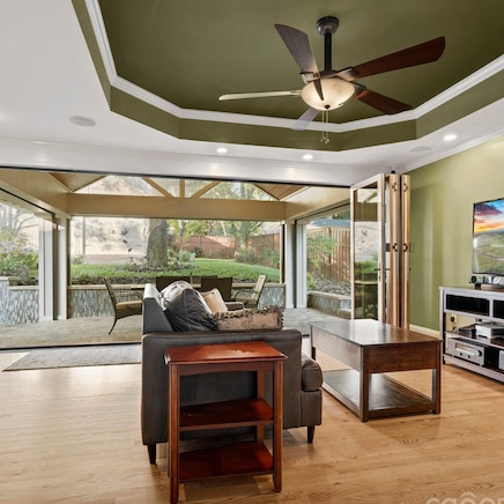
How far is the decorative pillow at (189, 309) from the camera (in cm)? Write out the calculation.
Edges: (175, 281), (201, 331)
Actual size ~ 32.0 cm
Apparent size = sqrt((201 - 175)**2 + (331 - 281)**2) = 56 px
Focal length ~ 390 px
Distance from the camera = focal length * actual size / apparent size = 390 * 32.0 / 56 = 222.9 cm
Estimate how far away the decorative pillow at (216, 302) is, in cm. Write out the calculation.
Edges: (209, 290), (220, 313)
Actual size ~ 22.6 cm
Apparent size = sqrt((220 - 209)**2 + (313 - 290)**2) = 25 px
Distance from the camera = focal length * actual size / apparent size = 390 * 22.6 / 25 = 352.6 cm
